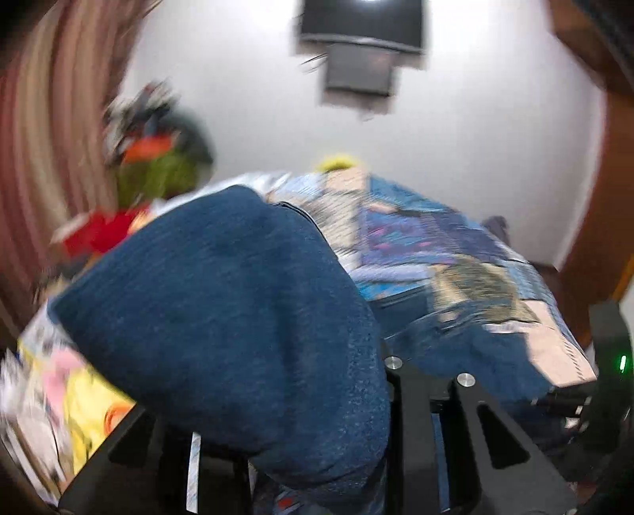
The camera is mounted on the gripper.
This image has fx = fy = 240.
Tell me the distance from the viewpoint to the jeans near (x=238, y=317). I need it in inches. 2.8
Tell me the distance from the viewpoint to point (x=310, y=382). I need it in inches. 2.5
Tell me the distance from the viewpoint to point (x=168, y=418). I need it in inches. 2.0
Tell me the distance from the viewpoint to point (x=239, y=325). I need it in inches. 2.8
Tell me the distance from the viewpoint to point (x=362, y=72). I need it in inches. 41.0
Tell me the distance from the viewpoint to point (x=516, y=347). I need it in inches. 10.0
